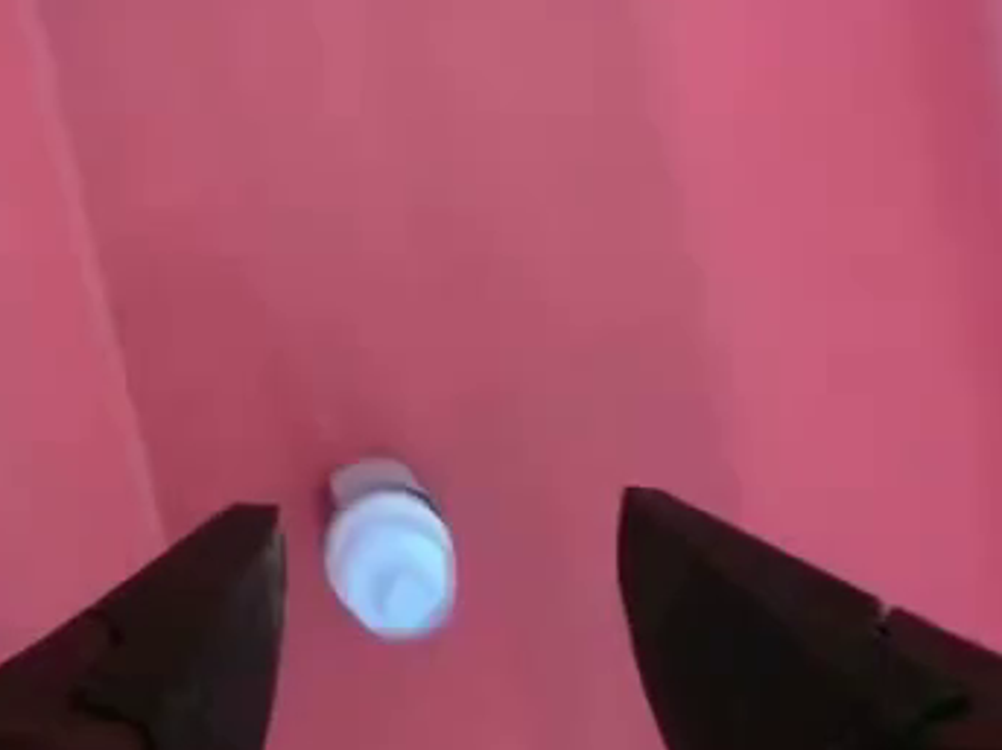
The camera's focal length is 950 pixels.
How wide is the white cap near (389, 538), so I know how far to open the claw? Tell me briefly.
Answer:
The white cap near (389, 538) is approximately 0.017 meters in width.
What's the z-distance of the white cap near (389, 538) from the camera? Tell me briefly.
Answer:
Seen from the camera, the white cap near (389, 538) lies at a depth of 0.125 meters.
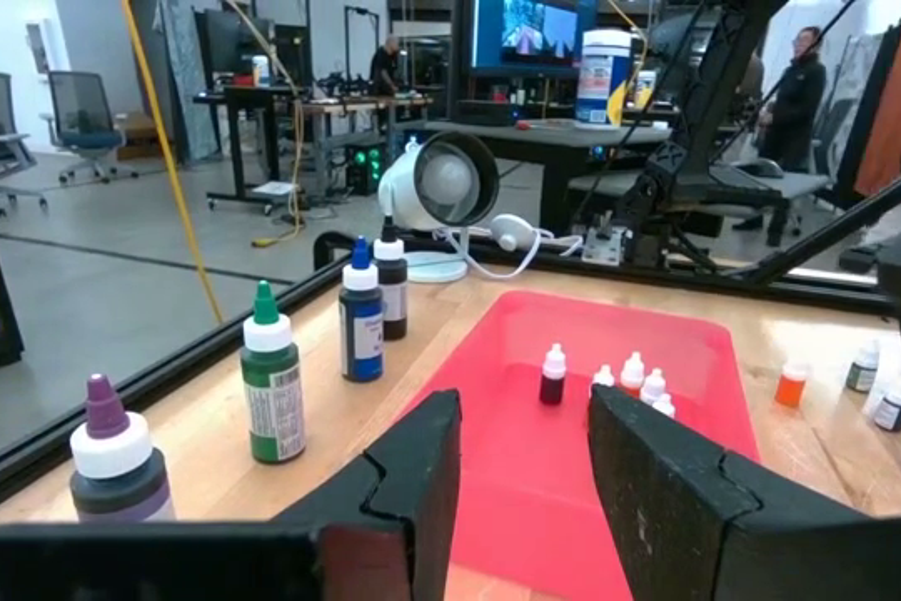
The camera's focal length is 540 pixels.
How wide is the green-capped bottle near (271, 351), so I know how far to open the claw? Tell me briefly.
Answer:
The green-capped bottle near (271, 351) is approximately 0.032 meters in width.
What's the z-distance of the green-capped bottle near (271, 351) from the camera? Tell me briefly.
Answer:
Seen from the camera, the green-capped bottle near (271, 351) lies at a depth of 0.319 meters.
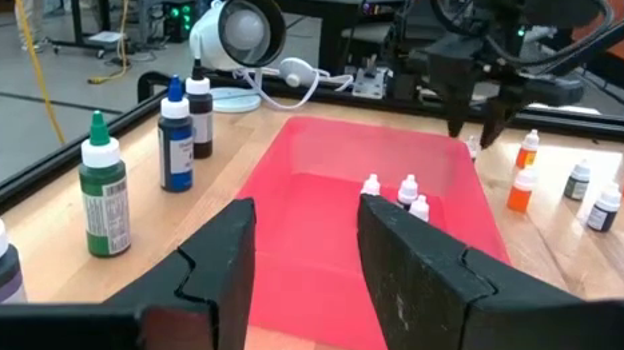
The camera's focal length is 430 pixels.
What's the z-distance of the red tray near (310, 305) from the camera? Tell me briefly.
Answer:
Seen from the camera, the red tray near (310, 305) lies at a depth of 0.260 meters.
